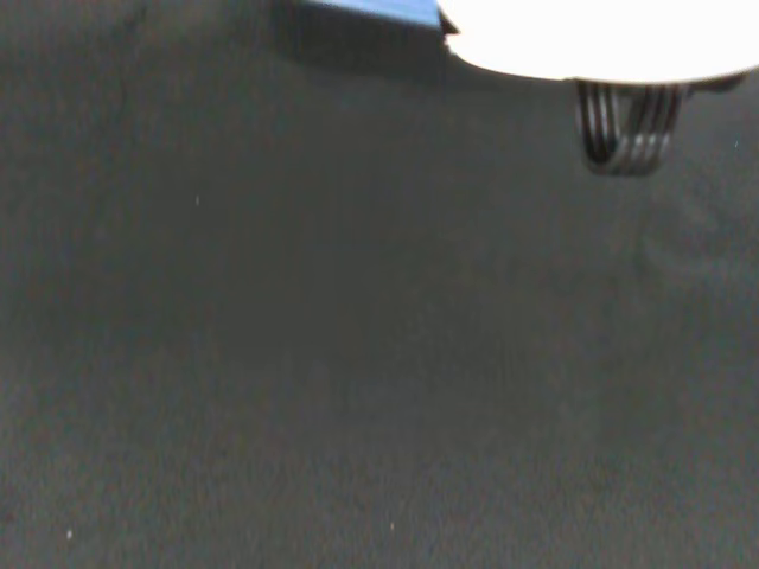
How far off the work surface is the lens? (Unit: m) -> 0.319
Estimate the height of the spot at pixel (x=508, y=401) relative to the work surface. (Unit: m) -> 0.000
